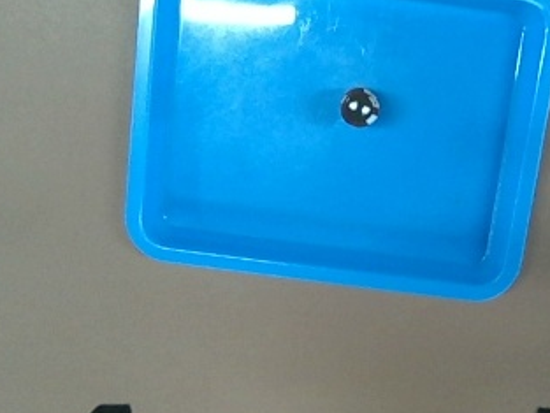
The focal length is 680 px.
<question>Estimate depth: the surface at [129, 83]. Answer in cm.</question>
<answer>59.8 cm.</answer>
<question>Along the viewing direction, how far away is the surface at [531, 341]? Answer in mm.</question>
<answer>601 mm.</answer>
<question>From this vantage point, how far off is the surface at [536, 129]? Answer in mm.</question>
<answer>532 mm.</answer>
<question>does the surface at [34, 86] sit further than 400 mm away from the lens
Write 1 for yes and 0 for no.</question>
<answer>1</answer>
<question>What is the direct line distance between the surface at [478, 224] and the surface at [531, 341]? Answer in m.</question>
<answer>0.124 m.</answer>
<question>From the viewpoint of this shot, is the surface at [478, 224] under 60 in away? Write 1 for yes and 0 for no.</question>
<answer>1</answer>
